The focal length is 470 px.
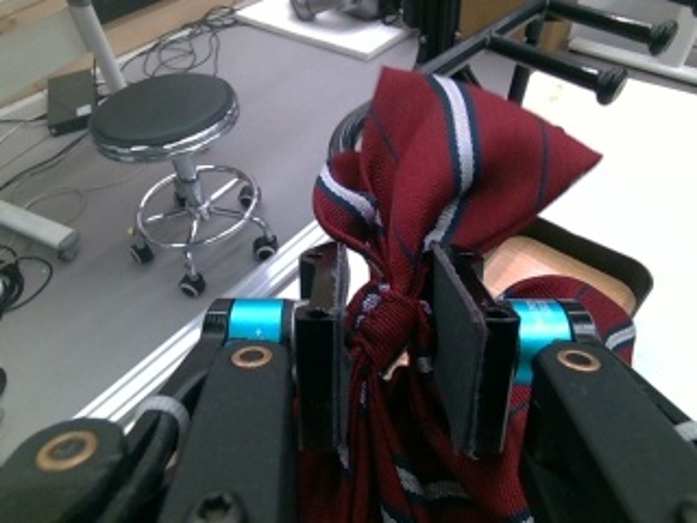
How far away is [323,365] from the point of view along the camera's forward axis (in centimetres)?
7.9

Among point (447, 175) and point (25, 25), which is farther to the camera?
point (25, 25)

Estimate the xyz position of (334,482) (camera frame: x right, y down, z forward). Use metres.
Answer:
(-0.003, 0.040, 0.086)

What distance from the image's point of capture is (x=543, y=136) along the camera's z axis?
103 mm

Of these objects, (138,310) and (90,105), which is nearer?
(138,310)

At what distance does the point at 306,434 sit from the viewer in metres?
0.082

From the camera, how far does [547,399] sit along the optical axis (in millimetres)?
65

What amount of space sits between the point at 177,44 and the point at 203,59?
0.251 m

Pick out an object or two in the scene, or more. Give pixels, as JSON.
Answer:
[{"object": "tie", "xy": [447, 153]}]

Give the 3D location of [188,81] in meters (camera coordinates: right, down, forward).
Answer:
(-0.362, -0.406, 1.060)

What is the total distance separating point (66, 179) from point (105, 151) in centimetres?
77.3

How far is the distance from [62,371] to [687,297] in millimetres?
1187

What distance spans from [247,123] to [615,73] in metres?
1.713

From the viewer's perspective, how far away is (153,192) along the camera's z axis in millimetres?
1297

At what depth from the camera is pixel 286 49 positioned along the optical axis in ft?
7.040

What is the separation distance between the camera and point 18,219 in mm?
1344

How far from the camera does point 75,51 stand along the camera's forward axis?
1.527m
